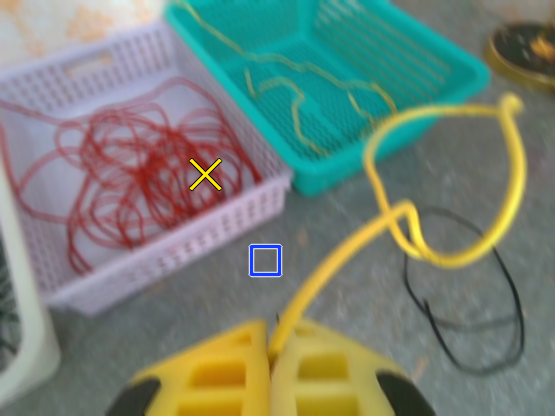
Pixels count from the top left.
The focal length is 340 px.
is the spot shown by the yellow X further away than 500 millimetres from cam No.
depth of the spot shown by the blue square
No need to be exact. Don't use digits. Three hundred seventy millimetres.
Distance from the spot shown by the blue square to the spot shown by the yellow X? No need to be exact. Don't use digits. One hundred thirty-six millimetres.
